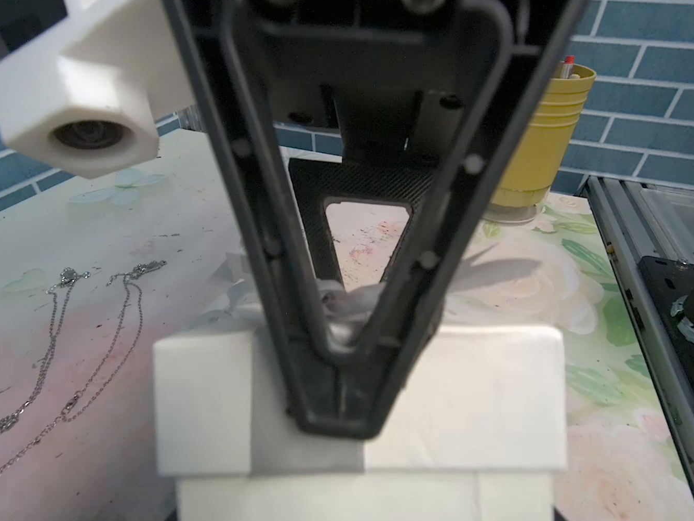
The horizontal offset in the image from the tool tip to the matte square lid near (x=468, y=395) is 0.8 inches right.
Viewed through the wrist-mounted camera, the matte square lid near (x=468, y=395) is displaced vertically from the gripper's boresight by 1.6 inches up.
